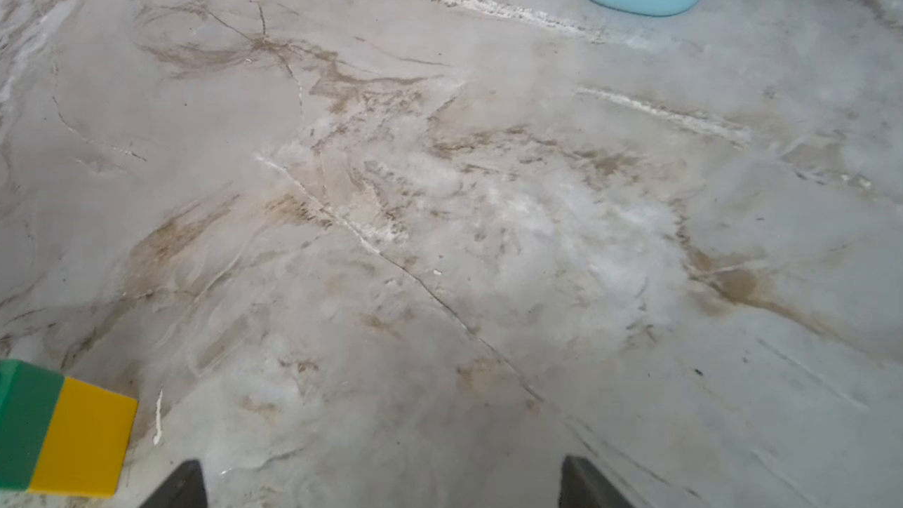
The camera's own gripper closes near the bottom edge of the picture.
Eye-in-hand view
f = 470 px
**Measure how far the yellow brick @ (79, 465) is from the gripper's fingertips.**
12.3 centimeters

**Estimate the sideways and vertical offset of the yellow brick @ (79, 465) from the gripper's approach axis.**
left: 10.3 centimeters, then down: 5.2 centimeters

